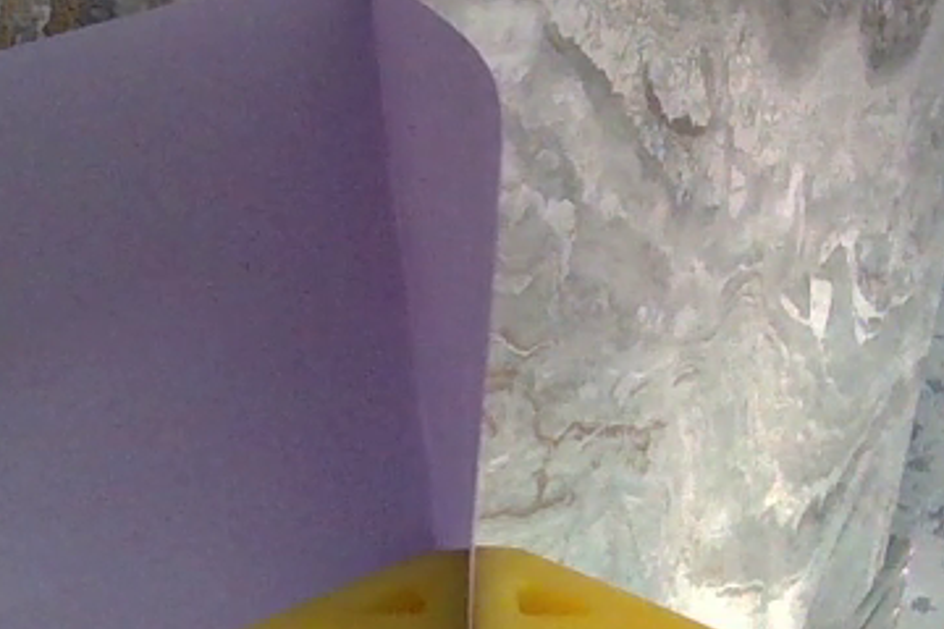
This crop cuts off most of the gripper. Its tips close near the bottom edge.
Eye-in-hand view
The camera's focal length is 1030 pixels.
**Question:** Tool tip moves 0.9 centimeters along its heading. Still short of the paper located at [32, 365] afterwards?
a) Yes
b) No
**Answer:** a) Yes

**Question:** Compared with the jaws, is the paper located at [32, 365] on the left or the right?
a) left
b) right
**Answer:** a) left

